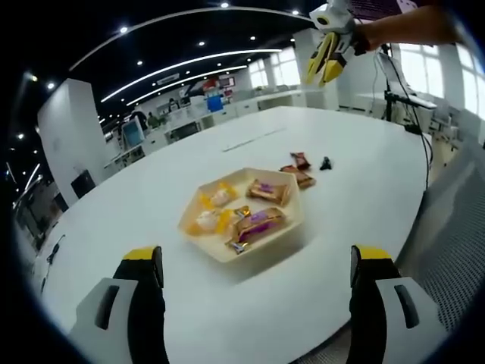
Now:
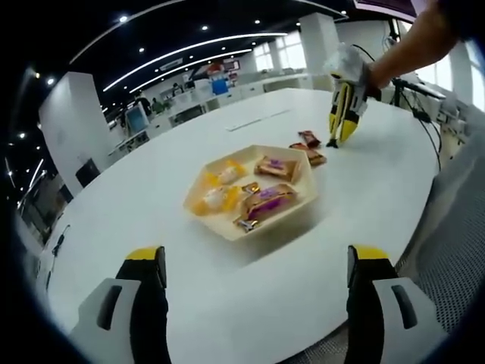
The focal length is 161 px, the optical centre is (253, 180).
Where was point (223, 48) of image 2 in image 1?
[219, 64]
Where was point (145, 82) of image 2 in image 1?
[142, 95]
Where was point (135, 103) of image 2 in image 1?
[131, 117]
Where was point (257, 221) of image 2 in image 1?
[247, 243]
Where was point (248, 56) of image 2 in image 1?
[244, 72]
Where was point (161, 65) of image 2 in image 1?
[158, 79]
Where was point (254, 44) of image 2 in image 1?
[249, 60]
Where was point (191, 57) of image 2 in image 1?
[187, 72]
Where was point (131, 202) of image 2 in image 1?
[126, 219]
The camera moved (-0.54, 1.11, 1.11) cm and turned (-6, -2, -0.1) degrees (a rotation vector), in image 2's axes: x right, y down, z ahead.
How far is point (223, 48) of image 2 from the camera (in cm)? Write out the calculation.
Match in image 1: (219, 64)
Lens distortion: too large to triangulate
Depth by eye ≈ 440.2 cm
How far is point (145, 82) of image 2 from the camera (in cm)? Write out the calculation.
Match in image 1: (142, 95)
Lens distortion: too large to triangulate
Depth by eye ≈ 420.9 cm
